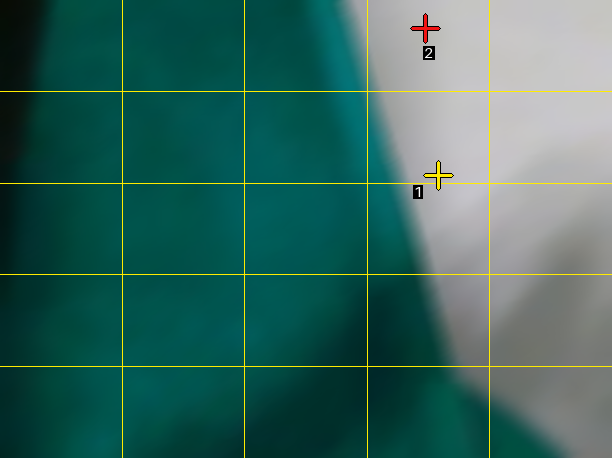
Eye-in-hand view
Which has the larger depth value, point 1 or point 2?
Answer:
It's point 2.
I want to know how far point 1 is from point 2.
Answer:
9.5 cm or so.
